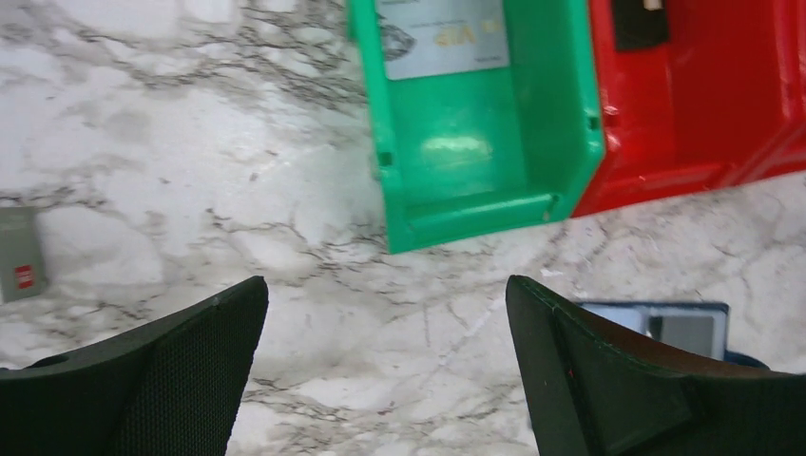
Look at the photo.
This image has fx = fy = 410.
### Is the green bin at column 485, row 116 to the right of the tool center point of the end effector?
Yes.

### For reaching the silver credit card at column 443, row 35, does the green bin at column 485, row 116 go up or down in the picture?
up

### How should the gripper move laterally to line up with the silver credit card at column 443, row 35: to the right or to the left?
right

